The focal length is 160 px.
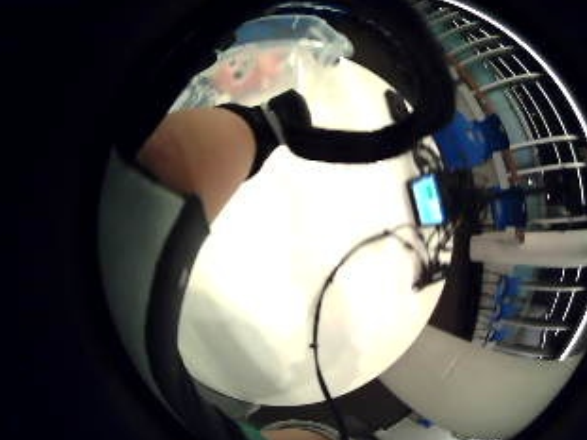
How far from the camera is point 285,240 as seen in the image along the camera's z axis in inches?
10.05

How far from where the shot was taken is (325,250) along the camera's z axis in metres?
0.267

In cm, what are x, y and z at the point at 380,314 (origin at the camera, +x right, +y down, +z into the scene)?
(18.4, 22.4, 27.3)

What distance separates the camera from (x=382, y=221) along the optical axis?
0.295 m

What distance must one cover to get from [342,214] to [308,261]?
0.352ft

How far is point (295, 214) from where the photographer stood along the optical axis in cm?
26.2

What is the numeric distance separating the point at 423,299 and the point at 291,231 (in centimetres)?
43.0

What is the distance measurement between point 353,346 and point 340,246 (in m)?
0.244

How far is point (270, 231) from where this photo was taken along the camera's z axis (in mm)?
251

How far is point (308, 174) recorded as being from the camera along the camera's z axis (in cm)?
27.2

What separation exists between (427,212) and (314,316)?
0.329 metres

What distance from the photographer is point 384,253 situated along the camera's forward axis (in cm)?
28.8

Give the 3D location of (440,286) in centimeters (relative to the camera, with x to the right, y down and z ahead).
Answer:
(46.5, 23.2, 31.1)

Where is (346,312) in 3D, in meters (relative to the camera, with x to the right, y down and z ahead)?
(0.094, 0.188, 0.262)

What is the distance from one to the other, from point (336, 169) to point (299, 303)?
0.260 m

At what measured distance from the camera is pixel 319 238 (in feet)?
0.875

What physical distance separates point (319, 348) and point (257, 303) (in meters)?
0.164

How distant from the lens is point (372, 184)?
0.978 feet
